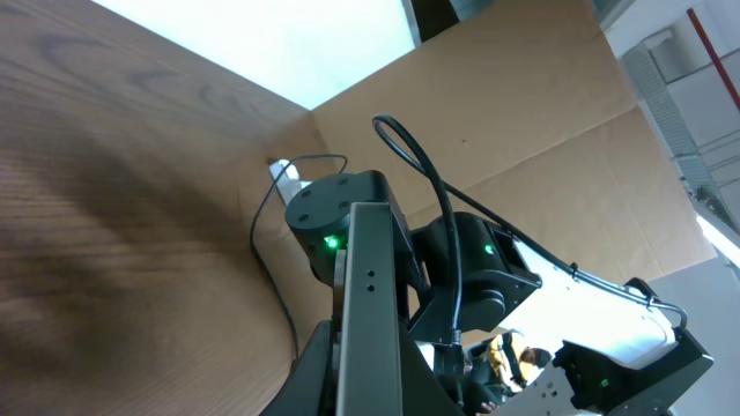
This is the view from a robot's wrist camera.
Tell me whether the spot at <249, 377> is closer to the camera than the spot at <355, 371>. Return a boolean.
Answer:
false
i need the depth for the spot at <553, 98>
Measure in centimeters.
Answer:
approximately 96.4 cm
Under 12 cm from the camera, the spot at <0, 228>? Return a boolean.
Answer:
false
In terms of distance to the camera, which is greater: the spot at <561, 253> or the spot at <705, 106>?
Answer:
the spot at <705, 106>
